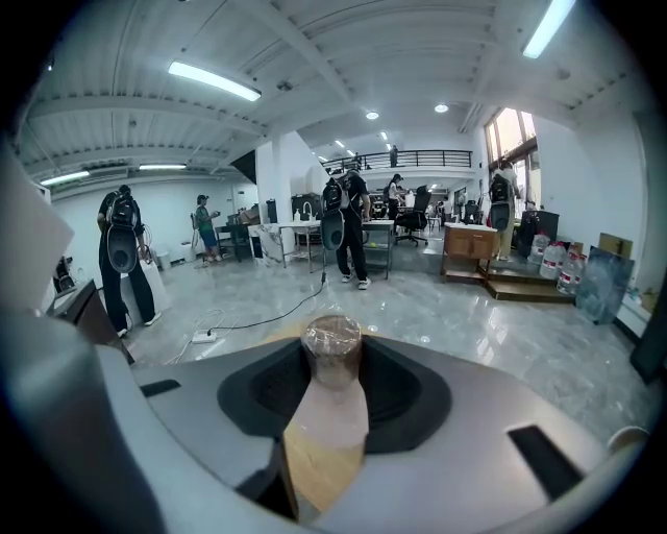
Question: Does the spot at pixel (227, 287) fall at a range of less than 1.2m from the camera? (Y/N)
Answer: N

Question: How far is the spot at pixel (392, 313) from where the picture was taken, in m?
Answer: 1.49m

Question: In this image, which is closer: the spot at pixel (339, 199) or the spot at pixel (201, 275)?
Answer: the spot at pixel (339, 199)

